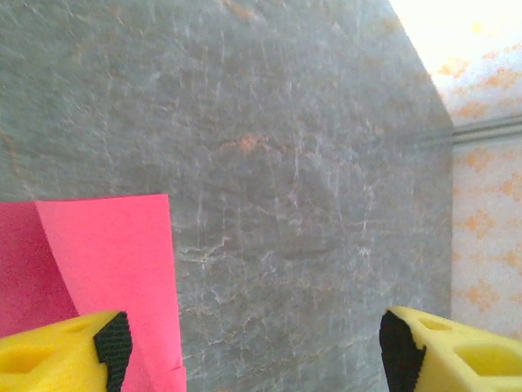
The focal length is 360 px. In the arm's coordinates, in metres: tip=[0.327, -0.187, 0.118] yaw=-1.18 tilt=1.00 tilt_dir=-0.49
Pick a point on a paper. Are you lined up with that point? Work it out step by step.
Paper: at (49, 262)
Where the gripper would land if lowered vertically: (78, 290)
Error right in the image ≈ -0.013 m
Error up in the image ≈ 0.013 m
Image right, in the arm's axes = (cos(yaw), sin(yaw)) = (cos(-1.18), sin(-1.18)) = (0.381, -0.925)
Image up, in the arm's axes = (-sin(yaw), cos(yaw)) = (0.925, 0.381)
Move = error right × image right + error up × image up = -0.013 × (0.381, -0.925) + 0.013 × (0.925, 0.381) = (0.007, 0.017) m
Target = tip + move = (0.327, -0.187) + (0.007, 0.017) = (0.334, -0.170) m
Length of the move = √(0.007² + 0.017²) = 0.018 m
Lined up (within 0.02 m)? 0.018 < 0.02, so yes
